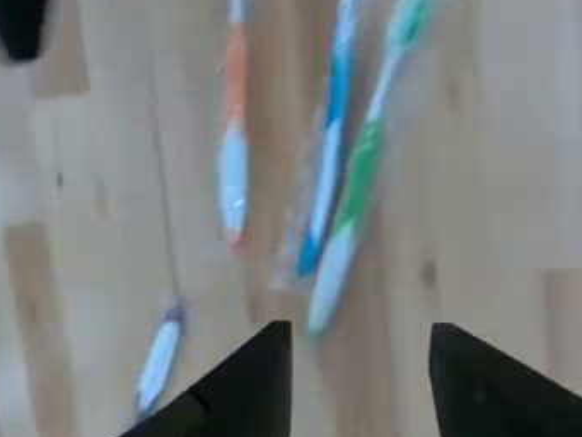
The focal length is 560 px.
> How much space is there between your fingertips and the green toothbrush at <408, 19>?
approx. 19.0 cm
